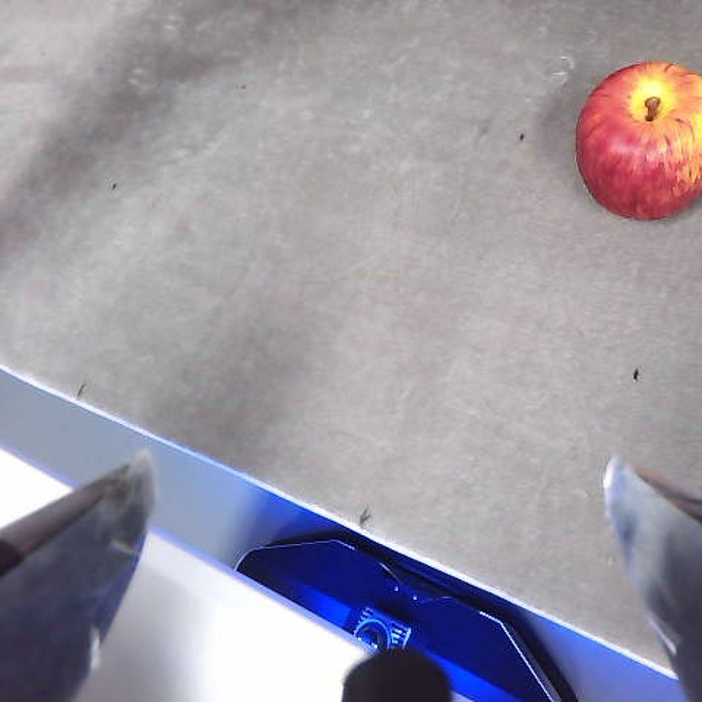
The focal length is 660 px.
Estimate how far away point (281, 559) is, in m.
1.033
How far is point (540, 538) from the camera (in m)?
0.330
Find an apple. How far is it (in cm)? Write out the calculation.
Location: (653, 123)
Opposite edges: (650, 62), (650, 218)
Size in pixels = 218 - 62 = 156 px
Actual size: about 7.6 cm
Distance from the camera = focal length * actual size / size in pixels = 660 * 7.6 / 156 = 32.2 cm
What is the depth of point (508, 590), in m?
0.327
